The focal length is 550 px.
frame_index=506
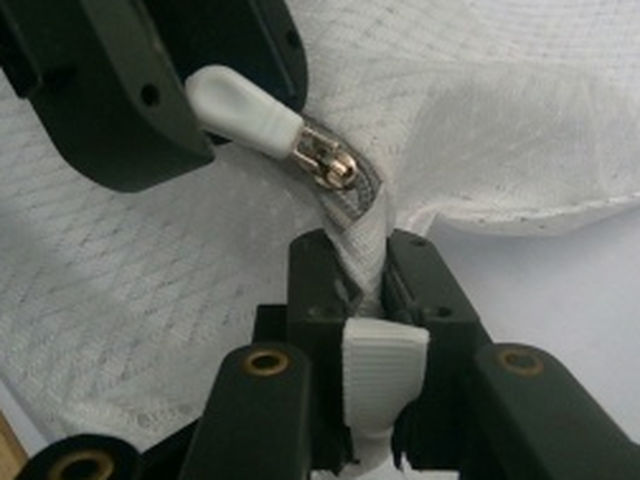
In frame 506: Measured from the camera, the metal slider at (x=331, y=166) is 9 cm away.
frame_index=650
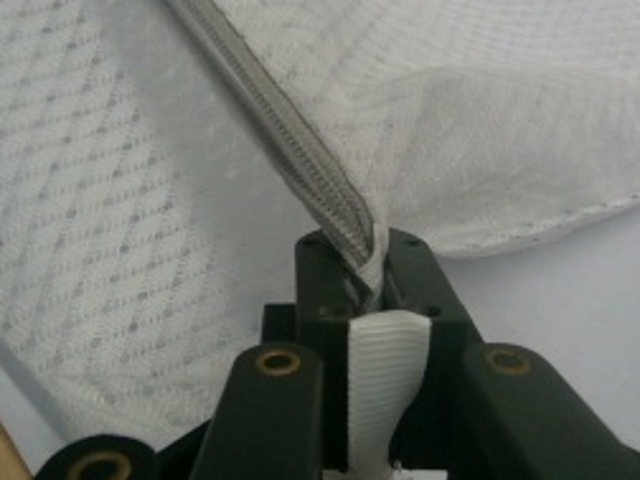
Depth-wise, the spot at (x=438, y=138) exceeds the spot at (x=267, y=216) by 3 cm.
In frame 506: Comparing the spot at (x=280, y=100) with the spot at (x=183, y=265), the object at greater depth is the spot at (x=183, y=265).
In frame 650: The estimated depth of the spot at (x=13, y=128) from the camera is 13 cm.
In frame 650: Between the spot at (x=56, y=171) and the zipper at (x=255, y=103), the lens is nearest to the zipper at (x=255, y=103).
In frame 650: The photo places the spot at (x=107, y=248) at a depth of 12 cm.
